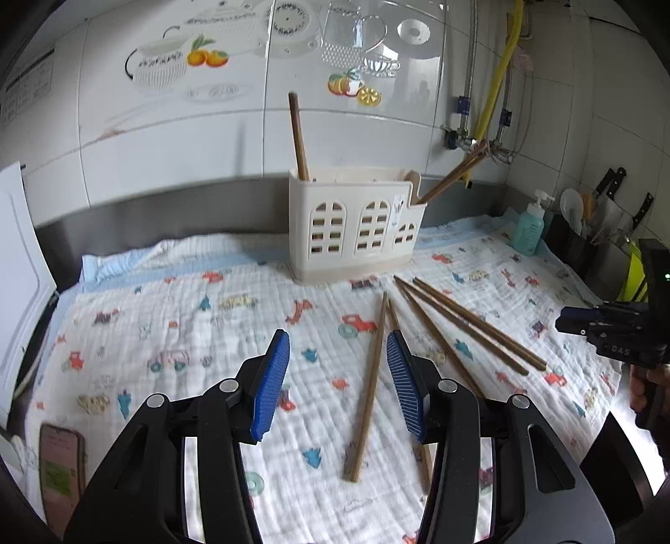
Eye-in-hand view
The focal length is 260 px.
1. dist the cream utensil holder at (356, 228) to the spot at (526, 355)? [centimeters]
28 cm
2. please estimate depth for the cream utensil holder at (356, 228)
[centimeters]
32 cm
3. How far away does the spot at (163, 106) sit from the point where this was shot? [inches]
10 in
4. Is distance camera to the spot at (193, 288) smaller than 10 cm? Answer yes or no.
No
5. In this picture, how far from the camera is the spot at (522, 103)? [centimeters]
47 cm
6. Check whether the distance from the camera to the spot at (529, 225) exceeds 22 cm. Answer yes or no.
Yes
